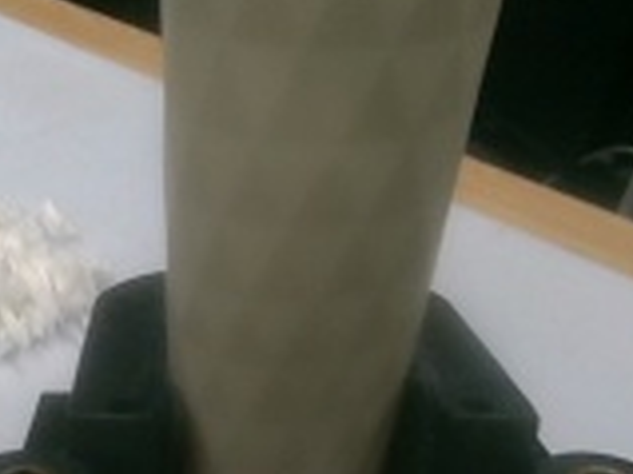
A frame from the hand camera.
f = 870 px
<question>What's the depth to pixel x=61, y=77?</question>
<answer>~21.7 inches.</answer>
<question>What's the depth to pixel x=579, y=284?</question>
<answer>~17.4 inches.</answer>
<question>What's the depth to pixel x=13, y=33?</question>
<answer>~23.7 inches.</answer>
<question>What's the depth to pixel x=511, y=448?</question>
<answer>~3.1 inches.</answer>
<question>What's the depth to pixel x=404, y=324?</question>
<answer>~3.1 inches.</answer>
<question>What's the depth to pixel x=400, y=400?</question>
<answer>~3.4 inches.</answer>
